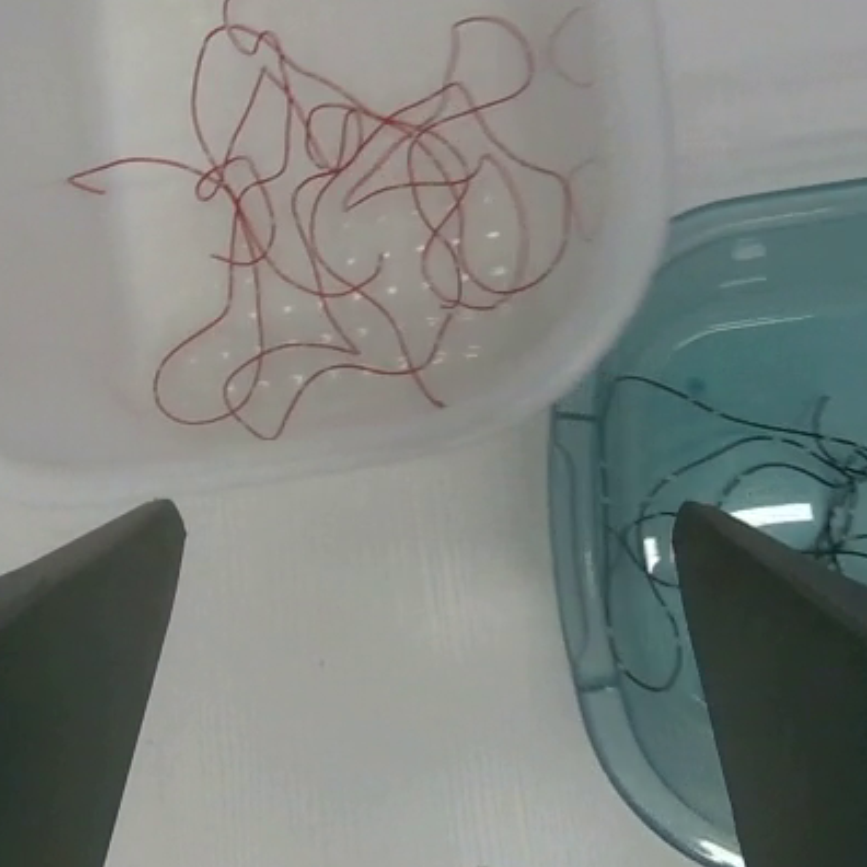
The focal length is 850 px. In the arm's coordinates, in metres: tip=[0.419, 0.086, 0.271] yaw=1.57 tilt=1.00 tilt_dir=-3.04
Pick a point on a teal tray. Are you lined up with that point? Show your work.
Teal tray: pixel (835, 311)
Going straight down, the gripper lands at: (519, 516)
Error right in the picture ≈ 0.145 m
Error up in the picture ≈ 0.091 m
Picture right, in the arm's axes = (cos(yaw), sin(yaw)) = (cos(1.57), sin(1.57)) = (0.001, 1.000)
Picture up, in the arm's axes = (-sin(yaw), cos(yaw)) = (-1.000, 0.001)
Move = error right × picture right + error up × picture up = 0.145 × (0.001, 1.000) + 0.091 × (-1.000, 0.001) = (-0.091, 0.145) m
Target = tip + move = (0.419, 0.086) + (-0.091, 0.145) = (0.328, 0.231) m
Distance to move = √((-0.091)² + 0.145²) = 0.171 m
Lined up (within 0.02 m)? 0.171 ≥ 0.02, so no
